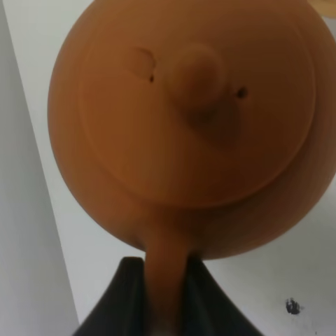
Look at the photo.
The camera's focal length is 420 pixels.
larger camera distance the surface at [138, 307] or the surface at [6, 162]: the surface at [6, 162]
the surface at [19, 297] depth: 42.3 centimeters
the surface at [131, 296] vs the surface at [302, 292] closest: the surface at [131, 296]
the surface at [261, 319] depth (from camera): 23.2 centimeters
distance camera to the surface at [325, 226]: 20.4 centimeters
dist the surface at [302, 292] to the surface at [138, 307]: 14.6 centimeters
